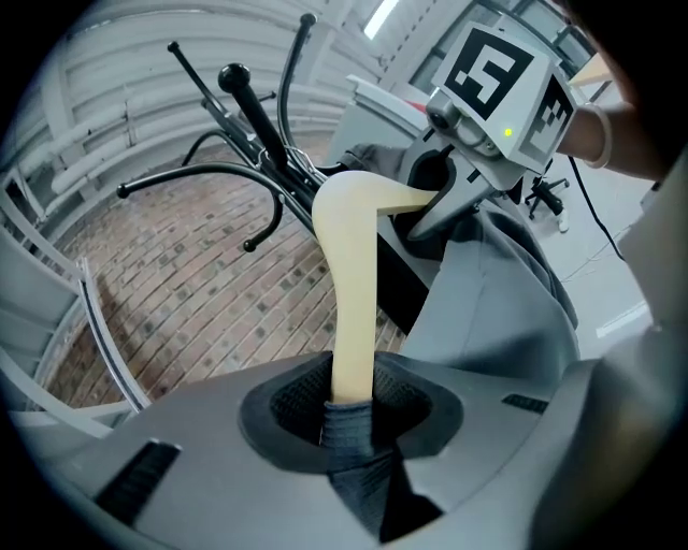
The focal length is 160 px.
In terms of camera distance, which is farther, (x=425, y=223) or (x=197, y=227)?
(x=197, y=227)

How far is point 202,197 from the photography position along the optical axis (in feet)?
1.971

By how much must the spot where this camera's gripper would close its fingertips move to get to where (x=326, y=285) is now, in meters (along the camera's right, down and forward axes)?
(-0.093, -0.004, 0.576)

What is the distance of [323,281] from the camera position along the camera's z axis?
687 millimetres

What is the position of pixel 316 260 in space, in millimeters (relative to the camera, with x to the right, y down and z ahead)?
(-133, -60, 723)

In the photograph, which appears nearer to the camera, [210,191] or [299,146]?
[210,191]

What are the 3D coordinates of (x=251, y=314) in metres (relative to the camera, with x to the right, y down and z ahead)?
(-0.329, 0.140, 0.506)

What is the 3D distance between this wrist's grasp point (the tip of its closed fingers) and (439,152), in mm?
183

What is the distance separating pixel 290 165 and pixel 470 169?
177 millimetres

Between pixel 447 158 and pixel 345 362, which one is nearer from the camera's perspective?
pixel 345 362

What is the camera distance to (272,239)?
675 millimetres

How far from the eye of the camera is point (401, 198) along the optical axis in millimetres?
123

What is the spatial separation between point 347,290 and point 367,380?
0.051 metres

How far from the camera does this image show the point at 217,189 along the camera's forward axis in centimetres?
65.7

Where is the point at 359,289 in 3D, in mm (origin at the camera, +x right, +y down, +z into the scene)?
(8, 9, 91)

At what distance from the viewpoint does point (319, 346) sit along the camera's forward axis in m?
0.557

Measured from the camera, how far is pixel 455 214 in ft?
0.395

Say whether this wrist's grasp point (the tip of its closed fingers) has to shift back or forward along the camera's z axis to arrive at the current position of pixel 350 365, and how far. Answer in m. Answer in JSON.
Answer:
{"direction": "back", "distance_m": 0.030}

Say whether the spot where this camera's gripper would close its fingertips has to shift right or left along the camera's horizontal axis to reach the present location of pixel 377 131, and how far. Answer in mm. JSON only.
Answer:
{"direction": "right", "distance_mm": 65}

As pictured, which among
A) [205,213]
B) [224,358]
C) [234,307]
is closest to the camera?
[224,358]

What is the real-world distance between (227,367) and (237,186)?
2.828 feet

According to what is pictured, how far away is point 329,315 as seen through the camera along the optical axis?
630 millimetres

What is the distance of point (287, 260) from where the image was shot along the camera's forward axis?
0.661 meters

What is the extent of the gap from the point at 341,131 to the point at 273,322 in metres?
0.619

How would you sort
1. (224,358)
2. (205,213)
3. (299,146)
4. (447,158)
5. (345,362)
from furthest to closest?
(299,146), (205,213), (224,358), (447,158), (345,362)

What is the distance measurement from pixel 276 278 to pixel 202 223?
428mm

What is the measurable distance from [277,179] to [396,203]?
0.136 metres
